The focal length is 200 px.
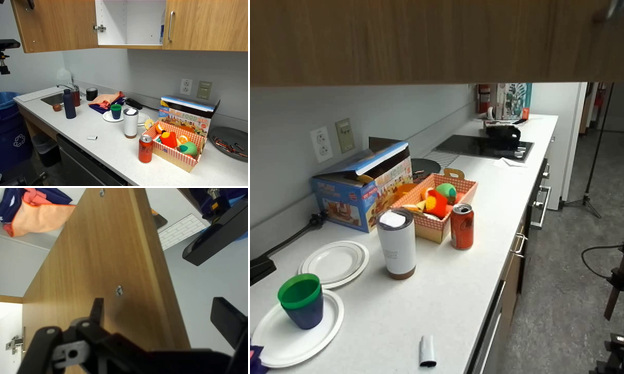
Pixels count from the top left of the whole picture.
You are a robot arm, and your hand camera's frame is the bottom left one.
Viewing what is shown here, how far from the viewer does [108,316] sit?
16.9 cm

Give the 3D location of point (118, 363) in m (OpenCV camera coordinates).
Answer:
(-0.003, 0.035, 0.084)

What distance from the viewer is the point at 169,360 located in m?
0.09

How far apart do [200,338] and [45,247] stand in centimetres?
104.8

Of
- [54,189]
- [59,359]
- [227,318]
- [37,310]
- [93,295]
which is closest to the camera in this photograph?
[59,359]

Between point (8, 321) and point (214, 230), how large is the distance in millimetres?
563

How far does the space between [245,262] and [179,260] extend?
1.314ft

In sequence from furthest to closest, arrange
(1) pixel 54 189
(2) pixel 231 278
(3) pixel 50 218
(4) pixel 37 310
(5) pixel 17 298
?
(2) pixel 231 278
(3) pixel 50 218
(1) pixel 54 189
(5) pixel 17 298
(4) pixel 37 310

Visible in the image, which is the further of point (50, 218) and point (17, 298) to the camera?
point (50, 218)

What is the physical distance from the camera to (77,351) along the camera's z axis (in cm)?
11.5

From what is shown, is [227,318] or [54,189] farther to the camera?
[54,189]

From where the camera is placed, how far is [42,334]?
103 millimetres

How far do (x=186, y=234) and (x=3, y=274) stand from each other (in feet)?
3.58

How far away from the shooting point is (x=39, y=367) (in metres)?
0.08

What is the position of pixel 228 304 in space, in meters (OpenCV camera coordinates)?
(0.073, 0.016, 0.142)

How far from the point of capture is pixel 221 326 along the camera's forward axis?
5.77 inches

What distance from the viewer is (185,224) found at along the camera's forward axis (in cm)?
123.4

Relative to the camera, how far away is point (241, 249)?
50.08 inches

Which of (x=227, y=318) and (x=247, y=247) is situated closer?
(x=227, y=318)

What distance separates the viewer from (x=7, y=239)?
886 millimetres

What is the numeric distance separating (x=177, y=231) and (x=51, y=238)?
0.77 m

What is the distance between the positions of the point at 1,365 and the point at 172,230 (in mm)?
1119

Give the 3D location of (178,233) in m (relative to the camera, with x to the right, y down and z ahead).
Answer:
(0.354, -0.314, 1.314)
